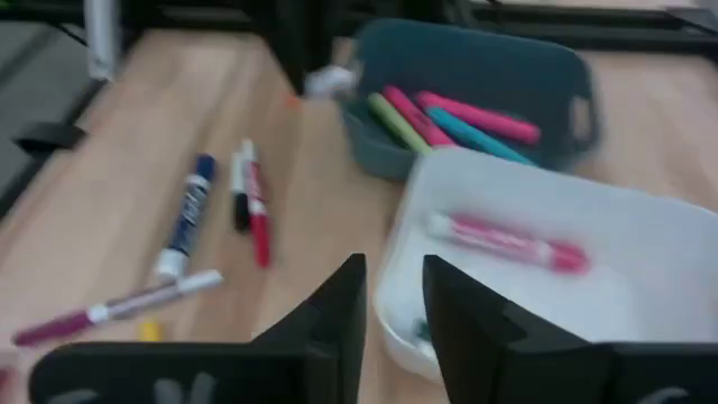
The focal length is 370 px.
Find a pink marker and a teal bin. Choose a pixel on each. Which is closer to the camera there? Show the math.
Pink marker: pixel (505, 242), depth: about 27.4 cm
Teal bin: pixel (472, 56), depth: about 34.9 cm
Compare the depths: 27.4 < 34.9
Closer to the camera: pink marker
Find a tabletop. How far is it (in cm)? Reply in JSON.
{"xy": [123, 168], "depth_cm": 33.8}
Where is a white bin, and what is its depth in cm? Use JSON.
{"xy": [628, 247], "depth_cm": 26.3}
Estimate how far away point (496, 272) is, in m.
0.278
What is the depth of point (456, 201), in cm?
28.0
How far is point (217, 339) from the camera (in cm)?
24.9
